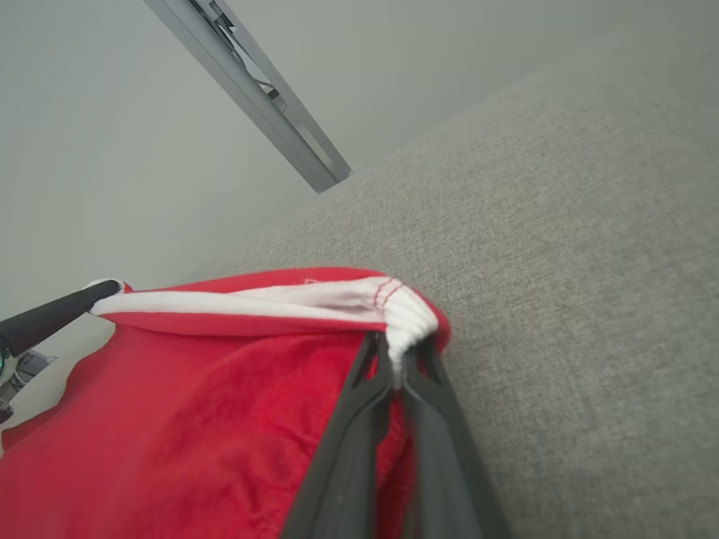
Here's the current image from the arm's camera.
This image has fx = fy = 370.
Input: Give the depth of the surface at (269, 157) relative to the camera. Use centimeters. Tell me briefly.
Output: 57.4 cm, roughly.
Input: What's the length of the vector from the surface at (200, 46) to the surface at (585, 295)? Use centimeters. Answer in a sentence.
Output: I'd say 54.0 cm.
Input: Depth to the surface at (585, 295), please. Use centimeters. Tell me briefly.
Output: Estimated at 10.2 cm.
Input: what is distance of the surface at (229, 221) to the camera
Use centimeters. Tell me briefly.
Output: Depth: 66.2 cm.
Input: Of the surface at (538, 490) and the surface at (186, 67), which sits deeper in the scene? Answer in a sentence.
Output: The surface at (186, 67) is the farther one.
